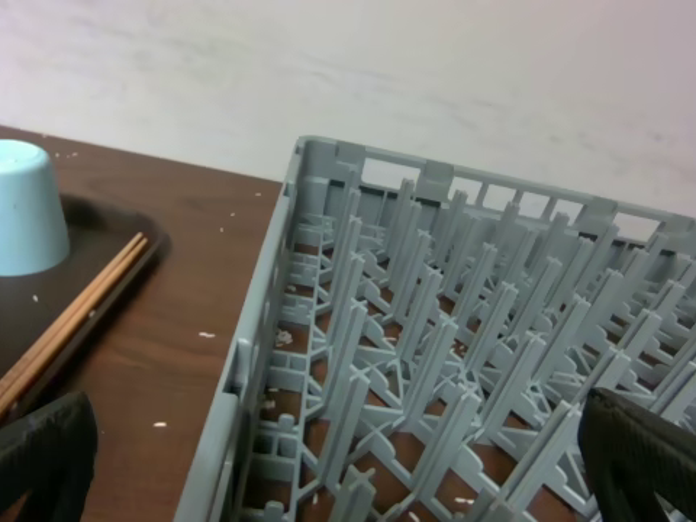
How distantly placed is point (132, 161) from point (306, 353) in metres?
0.366

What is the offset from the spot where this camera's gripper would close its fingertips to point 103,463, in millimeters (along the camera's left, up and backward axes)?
(129, -74, -153)

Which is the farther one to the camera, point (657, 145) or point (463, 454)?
point (657, 145)

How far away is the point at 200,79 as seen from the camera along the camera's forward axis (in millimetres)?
542

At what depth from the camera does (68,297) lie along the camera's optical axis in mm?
338

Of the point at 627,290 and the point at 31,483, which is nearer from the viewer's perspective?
the point at 31,483

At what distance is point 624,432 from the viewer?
0.265 feet

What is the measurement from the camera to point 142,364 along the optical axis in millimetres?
309

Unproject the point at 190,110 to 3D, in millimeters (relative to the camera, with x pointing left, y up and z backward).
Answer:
(189, 180, -559)

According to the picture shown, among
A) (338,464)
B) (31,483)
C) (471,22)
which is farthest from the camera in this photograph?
(471,22)

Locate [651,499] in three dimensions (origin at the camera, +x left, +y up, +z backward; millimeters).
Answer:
(-51, -40, -79)

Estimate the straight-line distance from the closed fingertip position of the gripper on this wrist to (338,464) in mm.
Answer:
184

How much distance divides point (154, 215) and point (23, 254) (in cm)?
14.0

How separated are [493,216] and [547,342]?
0.460 feet

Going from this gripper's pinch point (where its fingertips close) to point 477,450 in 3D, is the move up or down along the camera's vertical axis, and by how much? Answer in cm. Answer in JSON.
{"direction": "down", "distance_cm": 8.8}

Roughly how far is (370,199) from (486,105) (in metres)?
0.207

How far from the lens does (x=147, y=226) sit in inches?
17.21

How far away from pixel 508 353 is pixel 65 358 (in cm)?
31.4

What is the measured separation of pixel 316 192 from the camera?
447 mm

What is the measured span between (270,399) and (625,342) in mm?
285

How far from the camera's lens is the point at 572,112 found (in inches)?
21.84

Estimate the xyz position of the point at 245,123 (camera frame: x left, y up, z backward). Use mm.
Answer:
(124, 166, -567)

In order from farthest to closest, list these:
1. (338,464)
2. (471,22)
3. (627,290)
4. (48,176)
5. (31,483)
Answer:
(471,22) > (627,290) > (48,176) > (338,464) > (31,483)

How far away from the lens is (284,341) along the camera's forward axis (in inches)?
13.86

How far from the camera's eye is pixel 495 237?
445 millimetres

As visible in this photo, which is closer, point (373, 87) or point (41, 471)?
point (41, 471)

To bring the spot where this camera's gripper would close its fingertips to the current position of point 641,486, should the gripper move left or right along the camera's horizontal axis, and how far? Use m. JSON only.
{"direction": "right", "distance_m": 0.052}
